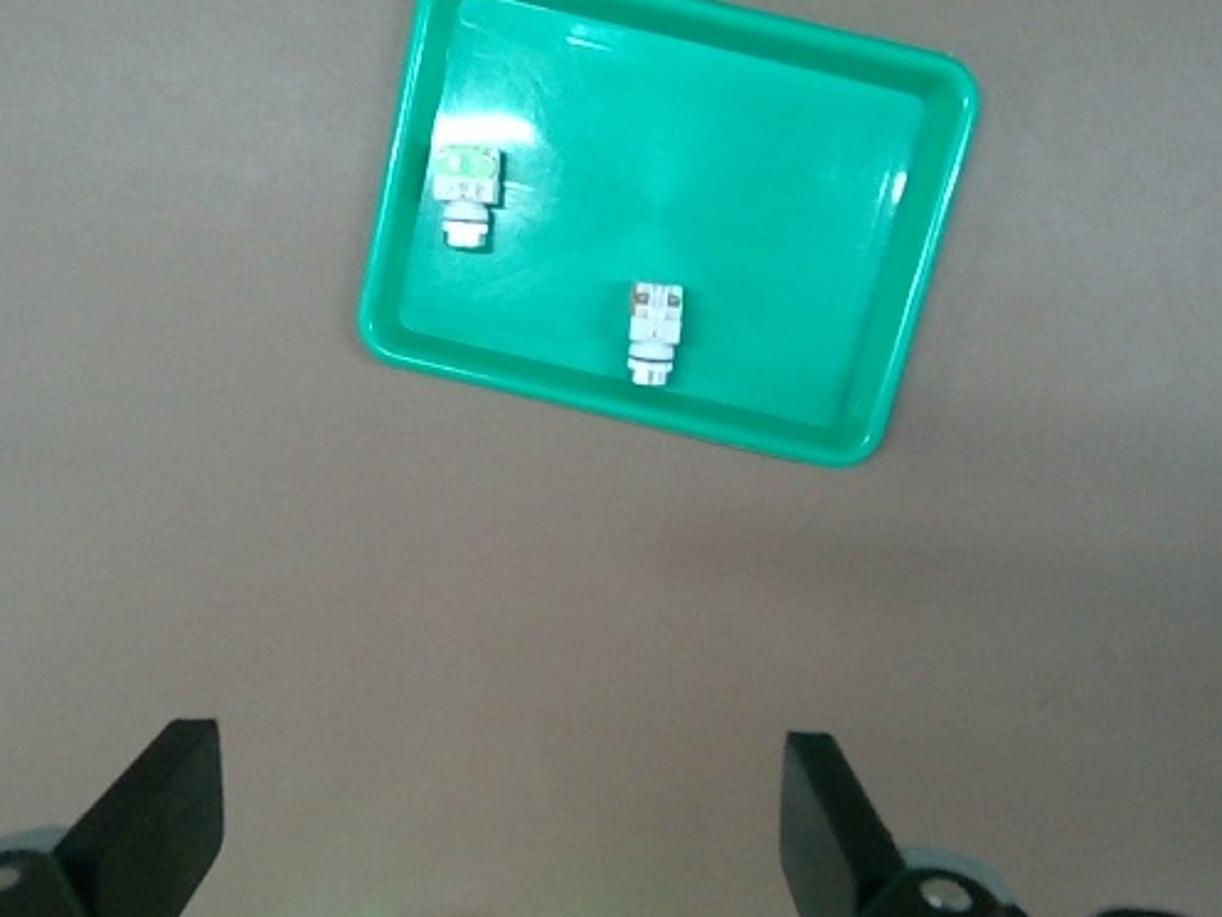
The tray near (755, 161) is approximately 33cm in width.
Looking through the camera, the tray near (755, 161) is about 59cm away.
